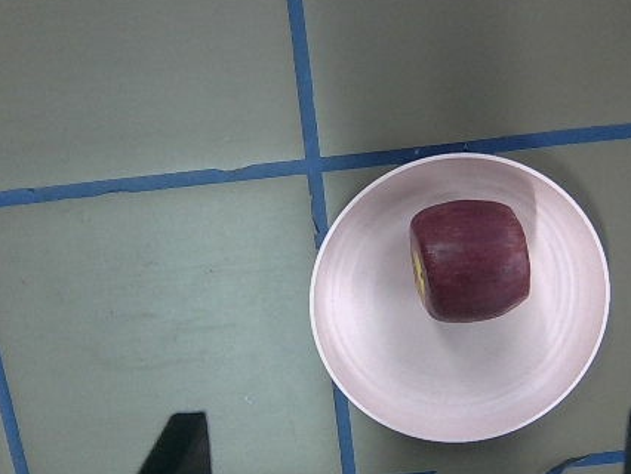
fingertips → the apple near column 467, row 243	0.25 m
